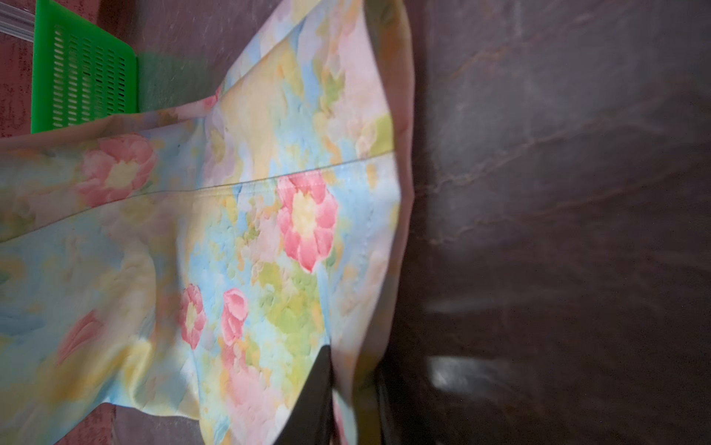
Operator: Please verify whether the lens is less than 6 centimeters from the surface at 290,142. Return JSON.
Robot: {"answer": false}
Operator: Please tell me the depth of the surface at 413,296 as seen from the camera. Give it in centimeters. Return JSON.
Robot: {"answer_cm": 9}
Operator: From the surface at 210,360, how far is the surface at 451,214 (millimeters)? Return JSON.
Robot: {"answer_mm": 179}
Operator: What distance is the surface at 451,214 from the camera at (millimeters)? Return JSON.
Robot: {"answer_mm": 80}
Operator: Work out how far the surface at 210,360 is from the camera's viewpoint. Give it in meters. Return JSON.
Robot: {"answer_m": 0.17}
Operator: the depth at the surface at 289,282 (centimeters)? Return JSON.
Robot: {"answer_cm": 12}
